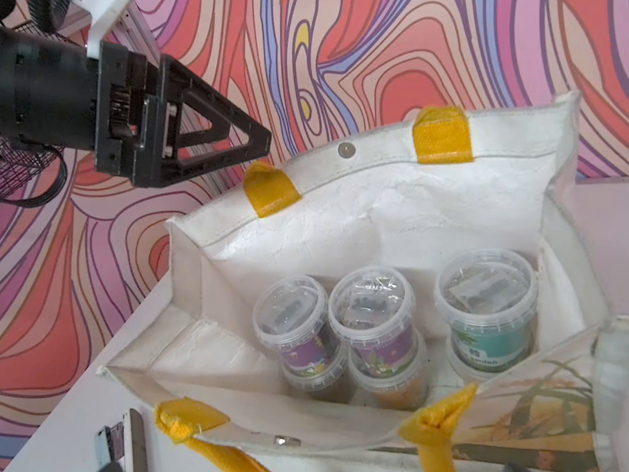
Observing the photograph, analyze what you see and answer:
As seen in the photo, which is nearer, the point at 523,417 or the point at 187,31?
the point at 523,417

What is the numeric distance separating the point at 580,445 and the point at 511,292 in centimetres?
13.3

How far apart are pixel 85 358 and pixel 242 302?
460 millimetres

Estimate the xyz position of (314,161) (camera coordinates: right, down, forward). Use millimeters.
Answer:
(-1, -58, 340)

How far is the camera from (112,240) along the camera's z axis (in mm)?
701

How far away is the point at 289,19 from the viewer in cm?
60.5

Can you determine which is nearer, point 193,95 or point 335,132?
point 193,95

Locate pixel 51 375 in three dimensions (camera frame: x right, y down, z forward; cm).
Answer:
(-42.3, 20.9, 61.4)

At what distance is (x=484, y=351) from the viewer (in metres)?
0.28

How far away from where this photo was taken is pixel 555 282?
200 mm

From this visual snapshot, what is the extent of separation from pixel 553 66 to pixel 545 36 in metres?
0.04

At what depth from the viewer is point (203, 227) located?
1.093ft

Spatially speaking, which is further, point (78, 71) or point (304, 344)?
point (304, 344)

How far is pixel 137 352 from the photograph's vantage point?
27.5cm

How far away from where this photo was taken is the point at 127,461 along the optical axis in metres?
0.41

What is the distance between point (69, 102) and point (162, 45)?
1.968 ft

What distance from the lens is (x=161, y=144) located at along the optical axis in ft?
0.75

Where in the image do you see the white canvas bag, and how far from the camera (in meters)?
(375, 215), 0.354 meters
